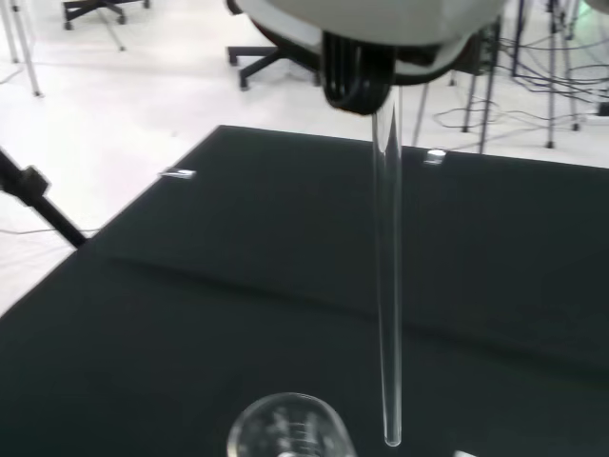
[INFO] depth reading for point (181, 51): 125.6 in
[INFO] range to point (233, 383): 19.5 in
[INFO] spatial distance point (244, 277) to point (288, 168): 8.8 in
